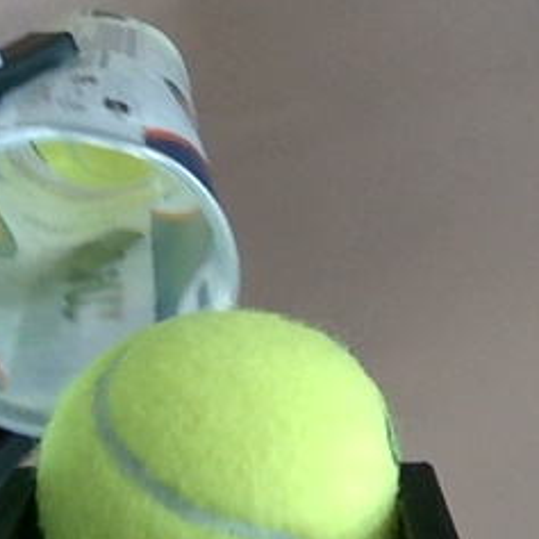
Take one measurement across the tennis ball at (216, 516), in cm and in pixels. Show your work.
Physical span: about 5.4 cm
Endpoints: (39, 516), (394, 516)
Span in the image = 394 - 39 = 355 px
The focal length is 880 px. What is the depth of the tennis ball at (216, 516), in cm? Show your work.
Depth = focal length * physical span / span in the image = 880 * 5.4 / 355 = 13.4 cm
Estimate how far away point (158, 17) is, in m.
0.425
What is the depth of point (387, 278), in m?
0.469
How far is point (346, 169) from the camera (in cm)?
44.8
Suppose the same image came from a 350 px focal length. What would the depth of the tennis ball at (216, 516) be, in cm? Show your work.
Depth = focal length * physical span / span in the image = 350 * 5.4 / 355 = 5.3 cm
